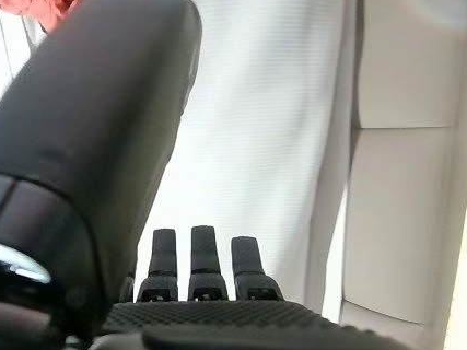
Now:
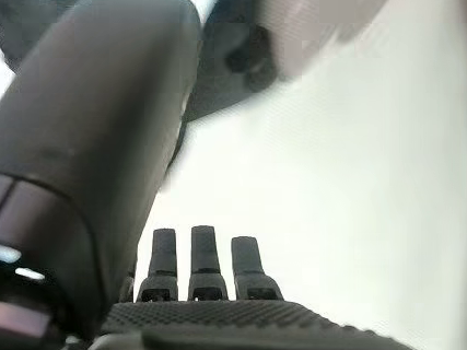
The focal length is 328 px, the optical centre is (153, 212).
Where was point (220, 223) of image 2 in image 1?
hidden
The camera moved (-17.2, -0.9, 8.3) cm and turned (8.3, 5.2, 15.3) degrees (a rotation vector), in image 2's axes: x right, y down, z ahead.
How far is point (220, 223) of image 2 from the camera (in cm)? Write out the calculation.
In image 1: hidden, so can't triangulate
Depth ≈ 40.7 cm
